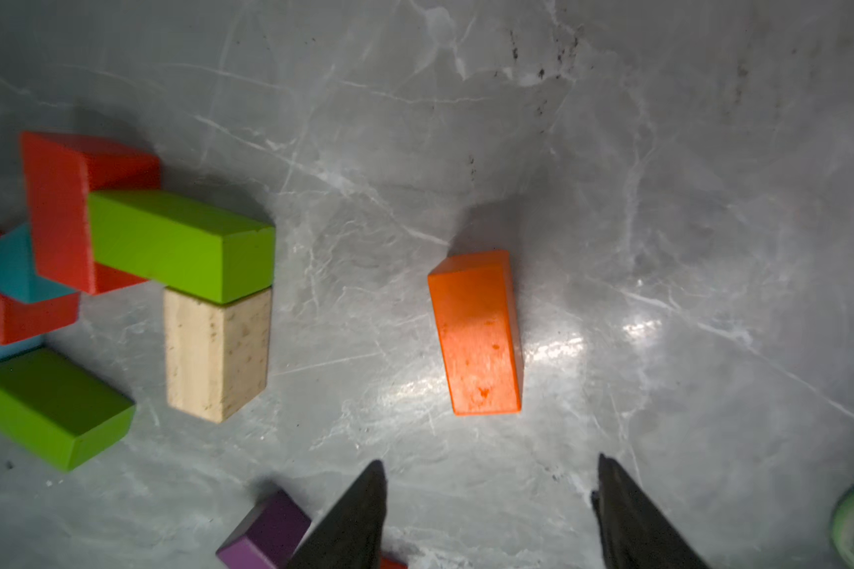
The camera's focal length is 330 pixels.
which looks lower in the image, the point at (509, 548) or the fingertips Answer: The point at (509, 548).
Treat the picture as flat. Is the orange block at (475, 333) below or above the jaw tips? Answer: Above.
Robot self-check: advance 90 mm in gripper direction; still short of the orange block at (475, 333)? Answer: No.
